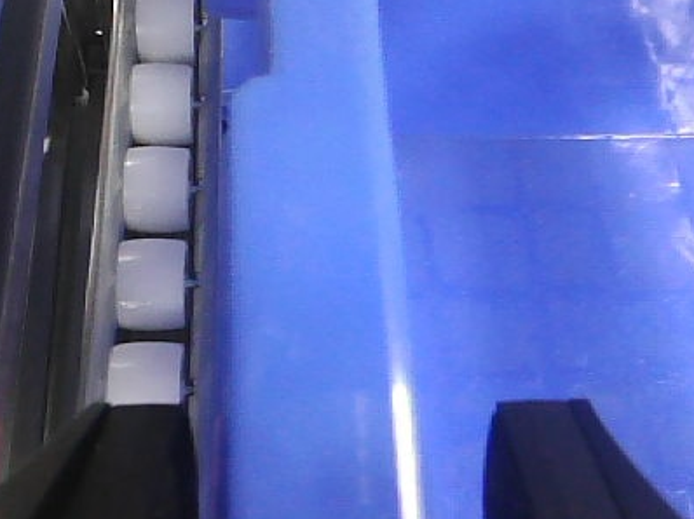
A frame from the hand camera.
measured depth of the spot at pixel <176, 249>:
29 centimeters
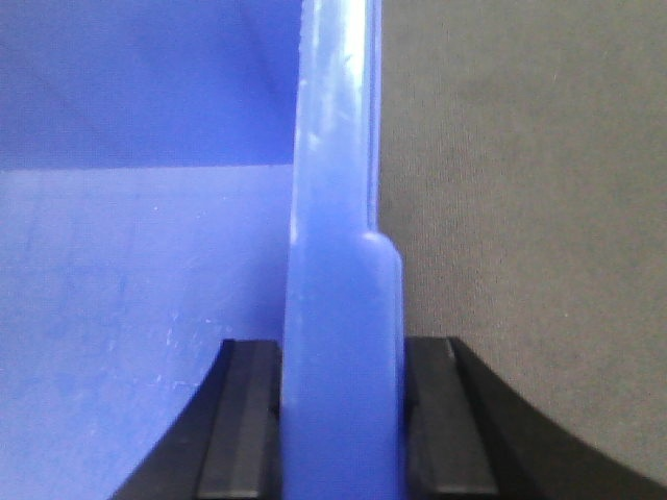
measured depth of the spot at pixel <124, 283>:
29 centimeters
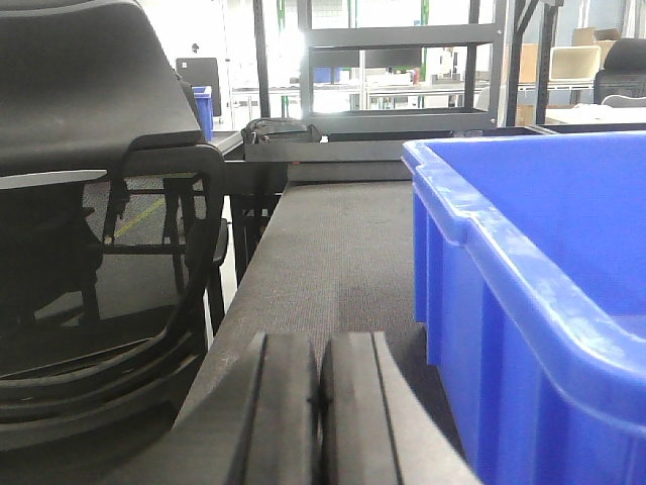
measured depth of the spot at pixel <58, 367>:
77 centimeters
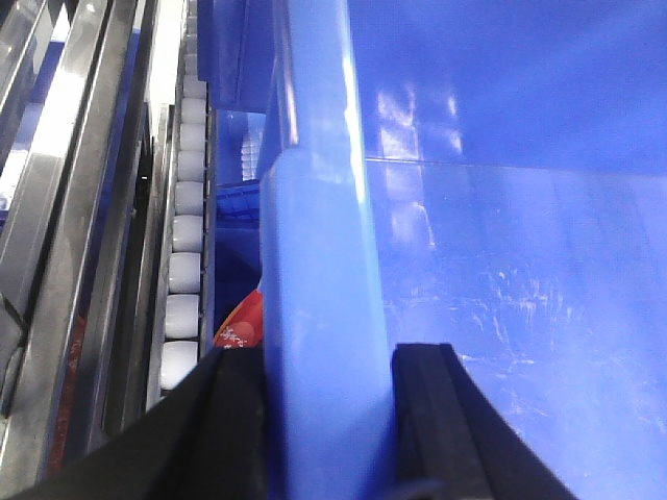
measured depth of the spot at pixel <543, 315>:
31 centimeters
